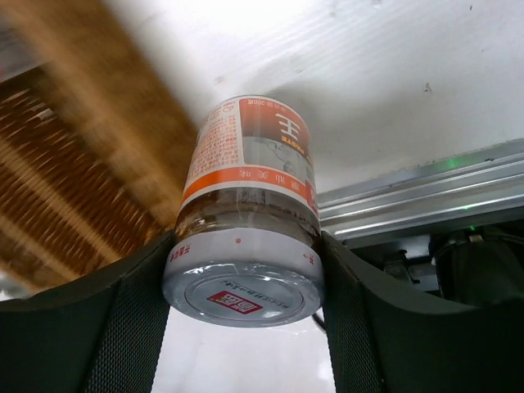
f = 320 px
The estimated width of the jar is 5.5cm.
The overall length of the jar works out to 10.8cm.
